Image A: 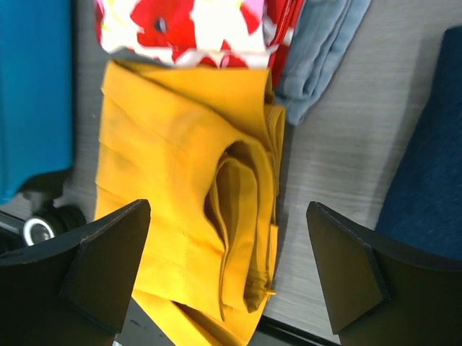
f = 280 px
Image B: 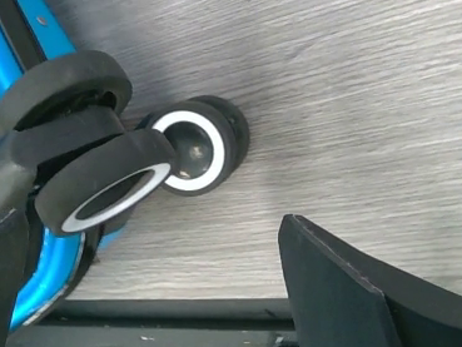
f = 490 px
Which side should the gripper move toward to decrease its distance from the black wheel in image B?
Left
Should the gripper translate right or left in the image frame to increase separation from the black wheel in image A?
Right
